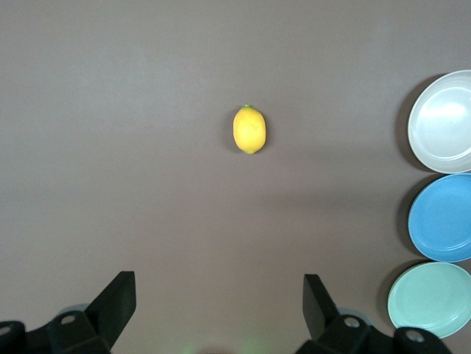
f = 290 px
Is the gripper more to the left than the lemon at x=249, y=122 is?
Yes.

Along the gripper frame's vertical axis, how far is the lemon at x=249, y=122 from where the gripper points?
13.7 cm up.

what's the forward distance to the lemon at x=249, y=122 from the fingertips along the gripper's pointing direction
37.5 cm.

